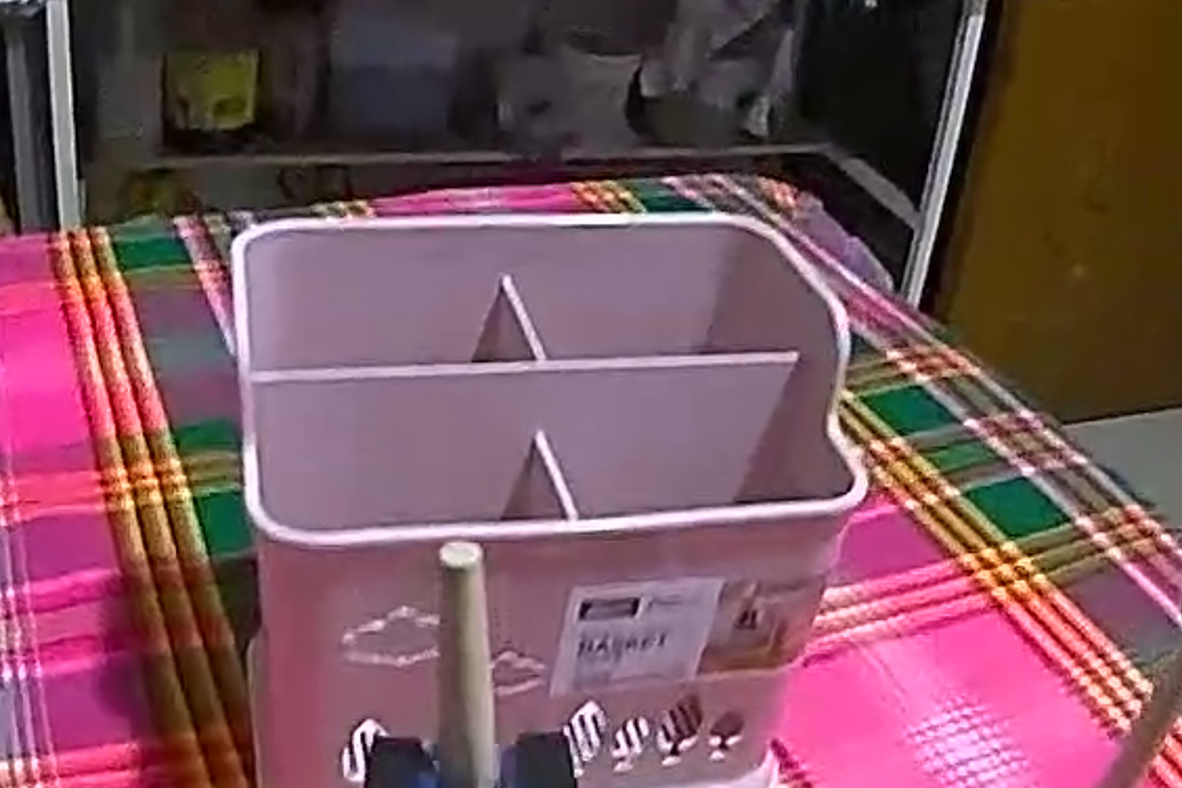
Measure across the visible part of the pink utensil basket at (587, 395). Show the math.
Real size ≈ 13.6 cm
Edge pixels: (254, 543), (849, 517)
Size in pixels = √((849 - 254)² + (543 - 517)²) = 596 px
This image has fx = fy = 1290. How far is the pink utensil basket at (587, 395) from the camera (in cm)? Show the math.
Depth = focal length × real size / size in pixels = 1290 × 13.6 / 596 = 29.4 cm
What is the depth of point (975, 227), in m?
1.568
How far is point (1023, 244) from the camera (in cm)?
161.2
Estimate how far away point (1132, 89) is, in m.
1.526
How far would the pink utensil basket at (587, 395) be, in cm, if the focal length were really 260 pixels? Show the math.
Depth = focal length × real size / size in pixels = 260 × 13.6 / 596 = 5.9 cm
